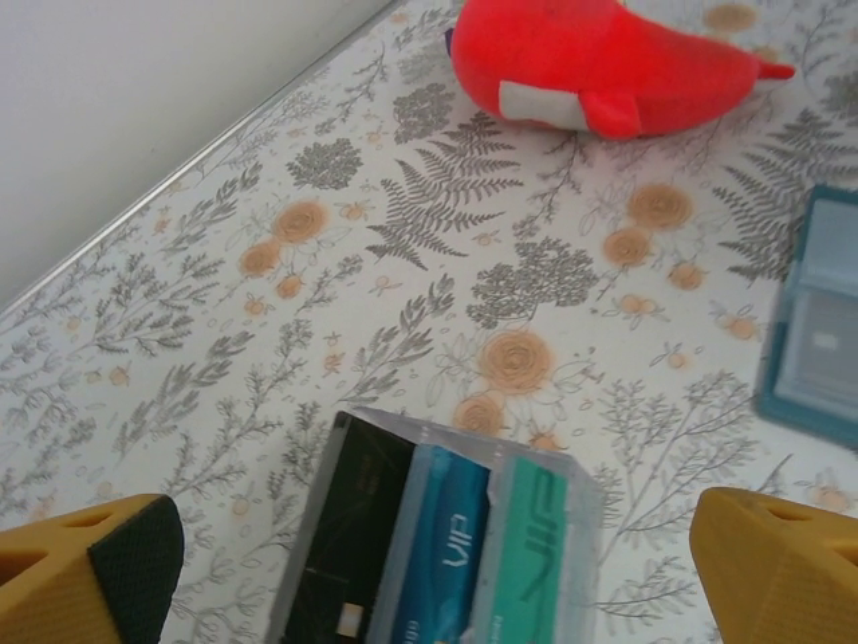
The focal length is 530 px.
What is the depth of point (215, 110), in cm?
50.2
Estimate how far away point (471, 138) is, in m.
0.408
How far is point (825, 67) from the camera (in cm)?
38.5
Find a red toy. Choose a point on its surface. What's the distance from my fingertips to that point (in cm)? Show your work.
Where the fingertips would meet: at (434, 519), depth: about 9.3 cm
Red toy: at (591, 66), depth: about 33.0 cm
Ahead = object depth - fingertip depth = 33.0 - 9.3 = 23.7 cm
Right of the fingertips: about 10.4 cm
Down from the fingertips: about -19.6 cm
Distance = sqrt(ahead^2 + right^2 + down^2) = sqrt(23.7^2 + 10.4^2 + (-19.6)^2) = 32.5 cm
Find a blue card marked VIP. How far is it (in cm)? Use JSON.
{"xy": [433, 611], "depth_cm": 20.7}
